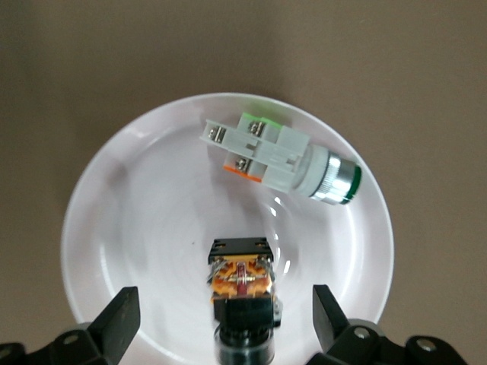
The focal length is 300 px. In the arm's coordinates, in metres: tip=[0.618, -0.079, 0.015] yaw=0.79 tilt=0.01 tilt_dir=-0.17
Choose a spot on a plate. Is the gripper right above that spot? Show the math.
Plate: pixel (154, 197)
Spot straight below the gripper: (225, 290)
Gap right in the picture: about -0.041 m
Gap up in the picture: about 0.050 m
Picture right, in the arm's axes = (cos(yaw), sin(yaw)) = (cos(0.79), sin(0.79)) = (0.704, 0.710)
Picture up, in the arm's axes = (-sin(yaw), cos(yaw)) = (-0.710, 0.704)
Move = gap right * picture right + gap up * picture up = -0.041 * (0.704, 0.710) + 0.050 * (-0.710, 0.704) = (-0.064, 0.006) m
Target = tip + move = (0.618, -0.079) + (-0.064, 0.006) = (0.554, -0.073) m
Length of the move = sqrt((-0.064)^2 + 0.006^2) = 0.064 m
Lined up (within 0.02 m)? 0.064 >= 0.02, so no
